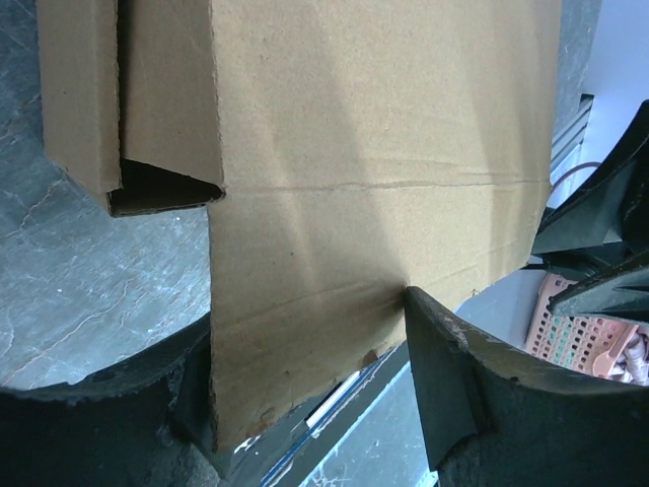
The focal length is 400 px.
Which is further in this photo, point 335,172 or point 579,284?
point 579,284

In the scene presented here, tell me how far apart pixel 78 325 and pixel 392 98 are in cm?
16.5

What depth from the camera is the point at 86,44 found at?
0.091m

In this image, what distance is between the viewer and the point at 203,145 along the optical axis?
0.077m

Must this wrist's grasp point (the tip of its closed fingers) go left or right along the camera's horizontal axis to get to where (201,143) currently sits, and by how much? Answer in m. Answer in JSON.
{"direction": "left", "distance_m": 0.023}

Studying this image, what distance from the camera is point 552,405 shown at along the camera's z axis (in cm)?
4.8

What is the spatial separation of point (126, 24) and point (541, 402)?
0.356ft

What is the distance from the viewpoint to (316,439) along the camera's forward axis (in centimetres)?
36.3

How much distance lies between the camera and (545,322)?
843mm

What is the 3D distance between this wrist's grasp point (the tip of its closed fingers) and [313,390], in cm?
4.2

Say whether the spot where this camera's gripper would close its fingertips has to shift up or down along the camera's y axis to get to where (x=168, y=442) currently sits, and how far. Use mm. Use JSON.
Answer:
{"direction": "down", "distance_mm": 17}

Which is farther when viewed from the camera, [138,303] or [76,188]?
[138,303]

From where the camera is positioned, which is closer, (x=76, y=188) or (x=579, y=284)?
(x=76, y=188)

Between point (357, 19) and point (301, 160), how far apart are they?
0.130ft

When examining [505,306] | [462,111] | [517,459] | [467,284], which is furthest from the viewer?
[505,306]

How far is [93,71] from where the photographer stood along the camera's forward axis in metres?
0.091

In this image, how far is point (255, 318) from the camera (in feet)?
0.295

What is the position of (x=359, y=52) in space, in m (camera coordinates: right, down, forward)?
(0.007, -0.049, 0.101)

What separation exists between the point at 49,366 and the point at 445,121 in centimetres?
19.5

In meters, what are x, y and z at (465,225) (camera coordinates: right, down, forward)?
(0.059, -0.007, 0.172)

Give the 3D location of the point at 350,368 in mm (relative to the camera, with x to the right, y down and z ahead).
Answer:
(6, 41, 128)

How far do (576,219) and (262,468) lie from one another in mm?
304

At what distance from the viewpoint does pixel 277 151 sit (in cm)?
8.5

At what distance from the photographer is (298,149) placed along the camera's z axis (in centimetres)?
9.0

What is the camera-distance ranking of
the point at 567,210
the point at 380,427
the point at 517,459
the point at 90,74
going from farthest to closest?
the point at 380,427, the point at 567,210, the point at 90,74, the point at 517,459

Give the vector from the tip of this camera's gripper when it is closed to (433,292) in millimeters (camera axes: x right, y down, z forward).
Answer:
(44, 1, 12)

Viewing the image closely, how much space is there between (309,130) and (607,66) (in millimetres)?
721
